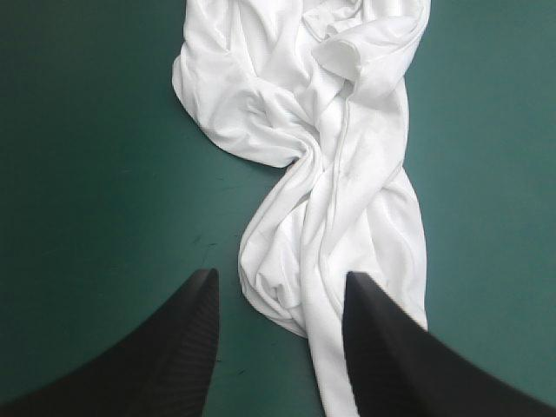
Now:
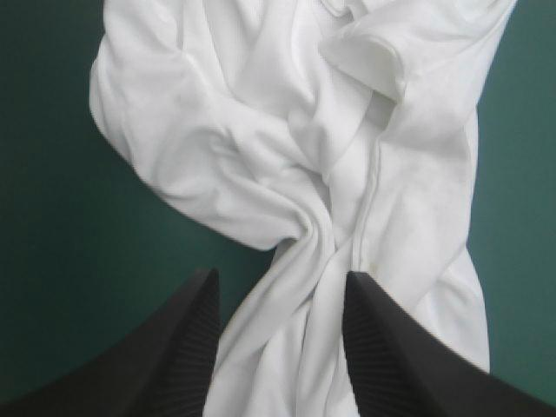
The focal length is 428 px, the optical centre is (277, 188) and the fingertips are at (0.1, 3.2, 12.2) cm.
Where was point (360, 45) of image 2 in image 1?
[335, 46]
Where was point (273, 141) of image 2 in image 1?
[284, 100]
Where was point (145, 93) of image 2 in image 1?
[208, 73]
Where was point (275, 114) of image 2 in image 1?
[285, 88]
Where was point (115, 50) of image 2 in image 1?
[191, 50]
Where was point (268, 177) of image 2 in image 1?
[280, 126]
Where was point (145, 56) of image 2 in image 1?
[209, 53]
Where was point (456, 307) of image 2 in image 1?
[401, 205]
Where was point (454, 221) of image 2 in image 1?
[395, 151]
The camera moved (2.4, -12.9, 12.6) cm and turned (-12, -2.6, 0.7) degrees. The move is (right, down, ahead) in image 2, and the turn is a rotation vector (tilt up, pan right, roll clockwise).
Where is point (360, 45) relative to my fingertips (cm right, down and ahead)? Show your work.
Same point in image 1: (335, 46)
Lens distortion: small
Without the rotation = (335, 46) rotated by (12, 2.6, -0.7) degrees = (359, -65)
Parallax in y = -65 - 45 = -110 px
Pixels from centre = -65 - 188 = -253 px
Depth = (focal length * move down - pixels from centre * move ahead) / parallax = (428 * (-12.9) - (-253) * 12.6) / (-110) = (-5521.2 - (-3187.8)) / (-110) = -2333.4 / (-110) = 21.2 cm
Right of the camera = (x - centre x) * depth / focal length = (360 - 277) * 21.2 / 428 = 4.1 cm
Down from the camera = (y - centre y) * depth / focal length = (45 - 188) * 21.2 / 428 = -7.1 cm
From the fingertips = (right, down, depth) - fingertips = (4.1, -7.1, 21.2) - (0.1, 3.2, 12.2) = (4.0, -10.3, 9.0) cm
Is that point where the fingertips would close? no
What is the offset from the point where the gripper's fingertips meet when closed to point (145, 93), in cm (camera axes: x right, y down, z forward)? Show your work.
Same point in image 1: (208, 73)
Lens distortion: small
Without the rotation = (208, 73) rotated by (12, 2.6, -0.7) degrees = (221, -28)
Parallax in y = -28 - 93 = -121 px
Pixels from centre = -28 - 188 = -216 px
Depth = (focal length * move down - pixels from centre * move ahead) / parallax = (428 * (-12.9) - (-216) * 12.6) / (-121) = (-5521.2 - (-2721.6)) / (-121) = -2799.6 / (-121) = 23.1 cm
Right of the camera = (x - centre x) * depth / focal length = (145 - 277) * 23.1 / 428 = -7.1 cm
Down from the camera = (y - centre y) * depth / focal length = (93 - 188) * 23.1 / 428 = -5.1 cm
From the fingertips = (right, down, depth) - fingertips = (-7.1, -5.1, 23.1) - (0.1, 3.2, 12.2) = (-7.2, -8.3, 10.9) cm
Is that point where the fingertips would close? no
